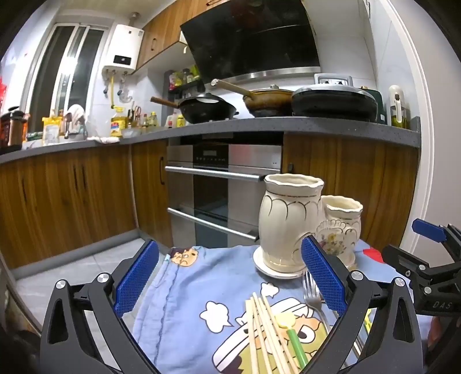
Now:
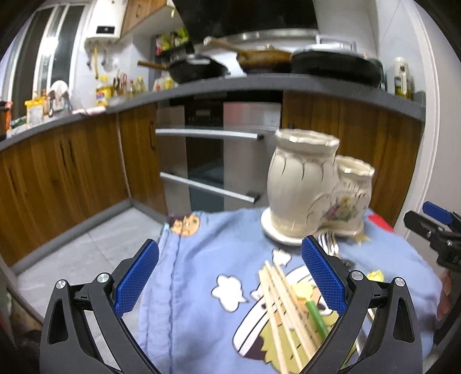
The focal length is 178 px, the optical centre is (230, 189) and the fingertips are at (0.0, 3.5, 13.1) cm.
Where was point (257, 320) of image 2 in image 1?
[238, 342]
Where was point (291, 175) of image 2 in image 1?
[276, 216]
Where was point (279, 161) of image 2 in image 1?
[267, 203]
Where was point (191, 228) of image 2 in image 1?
[189, 260]
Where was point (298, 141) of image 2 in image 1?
[284, 184]
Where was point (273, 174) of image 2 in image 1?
[262, 215]
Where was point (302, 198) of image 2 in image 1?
[287, 236]
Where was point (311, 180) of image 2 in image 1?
[295, 220]
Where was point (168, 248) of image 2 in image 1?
[166, 276]
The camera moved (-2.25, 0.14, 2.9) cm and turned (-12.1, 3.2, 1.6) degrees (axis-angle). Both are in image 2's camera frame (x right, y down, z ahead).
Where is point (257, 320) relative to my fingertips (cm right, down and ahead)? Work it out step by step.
Match in image 1: (238, 342)
Lens distortion: too large to triangulate
Depth ≈ 14.0 cm
Right of the camera ≈ 2.6 cm
Down from the camera ≈ 12.9 cm
Offset = (right, down, depth) - fingertips = (2.6, 12.9, 14.0) - (0.0, 3.5, 13.1) = (2.6, 9.4, 0.9) cm
Between the fingers? no
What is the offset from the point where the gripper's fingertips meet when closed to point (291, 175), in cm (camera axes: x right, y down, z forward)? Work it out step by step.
Match in image 1: (276, 216)
Lens distortion: small
With the camera's turn undone = (276, 216) rotated by (12.1, -3.2, -1.6) degrees = (265, 177)
Parallax in x = 265 - 291 = -26 px
Pixels from centre = 265 - 230 = 35 px
Depth = (focal length · move right - pixels from centre · move ahead) / parallax = (178 · (-2.25) - 35 · 2.9) / (-26) = (-400.5 - 101.5) / (-26) = -502 / (-26) = 19.3 cm
Right of the camera ≈ 6.8 cm
Down from the camera ≈ -1.6 cm
Offset = (right, down, depth) - fingertips = (6.8, -1.6, 19.3) - (0.0, 3.5, 13.1) = (6.8, -5.1, 6.2) cm
Between the fingers? no
